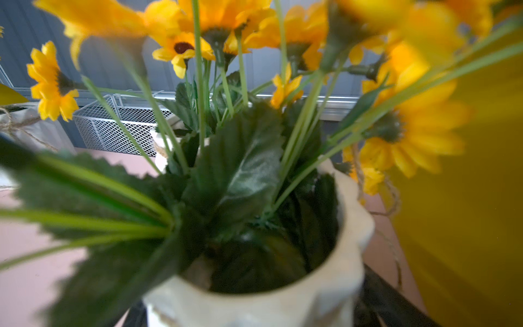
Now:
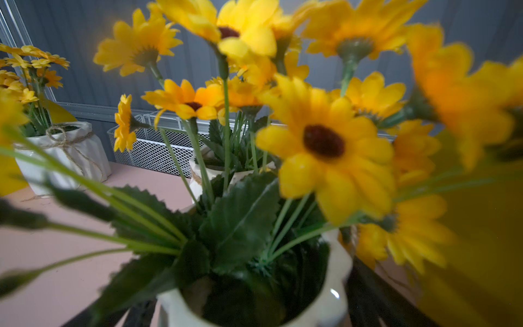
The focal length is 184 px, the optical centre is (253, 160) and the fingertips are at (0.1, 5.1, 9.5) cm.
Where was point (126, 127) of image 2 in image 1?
[52, 87]
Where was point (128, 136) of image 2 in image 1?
[61, 100]
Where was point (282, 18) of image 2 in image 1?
out of view
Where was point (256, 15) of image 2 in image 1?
out of view
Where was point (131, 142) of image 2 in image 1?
[68, 110]
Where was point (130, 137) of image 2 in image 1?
[66, 102]
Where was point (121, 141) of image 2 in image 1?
[48, 104]
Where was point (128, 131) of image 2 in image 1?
[59, 93]
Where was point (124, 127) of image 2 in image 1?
[48, 85]
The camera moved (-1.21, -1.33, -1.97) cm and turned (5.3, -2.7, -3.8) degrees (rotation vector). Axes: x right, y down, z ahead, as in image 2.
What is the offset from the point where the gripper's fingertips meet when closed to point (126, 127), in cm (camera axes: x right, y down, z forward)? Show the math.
In image 1: (52, 87)
Lens distortion: small
Corrected for the turn = (52, 87) rotated by (-5.3, 2.7, 3.8) degrees = (80, 97)
Shift in x = 80 - 126 = -46 px
Pixels from centre = 80 - 253 = -173 px
Depth = (focal length * move right - pixels from centre * move ahead) / shift = (184 * (-1.21) - (-173) * (-1.97)) / (-46) = (-222.64 - 340.81) / (-46) = -563.45 / (-46) = 12.2 cm
Right of the camera ≈ -8.4 cm
Down from the camera ≈ -2.0 cm
Offset = (right, down, depth) - fingertips = (-8.4, -2.0, 12.2) - (0.1, 5.1, 9.5) = (-8.5, -7.1, 2.7) cm
Between the fingers? no
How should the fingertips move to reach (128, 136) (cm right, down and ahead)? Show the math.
In image 1: (61, 100)
Lens distortion: small
Corrected for the turn = (61, 100) rotated by (-5.3, 2.7, 3.8) degrees = (87, 109)
Shift in x = 87 - 128 = -41 px
Pixels from centre = 87 - 253 = -166 px
Depth = (focal length * move right - pixels from centre * move ahead) / shift = (184 * (-1.21) - (-166) * (-1.97)) / (-41) = (-222.64 - 327.02) / (-41) = -549.66 / (-41) = 13.4 cm
Right of the camera = (x - centre x) * depth / focal length = (128 - 253) * 13.4 / 184 = -9.1 cm
Down from the camera = (y - centre y) * depth / focal length = (136 - 160) * 13.4 / 184 = -1.7 cm
Offset = (right, down, depth) - fingertips = (-9.1, -1.7, 13.4) - (0.1, 5.1, 9.5) = (-9.2, -6.8, 3.9) cm
Between the fingers? no
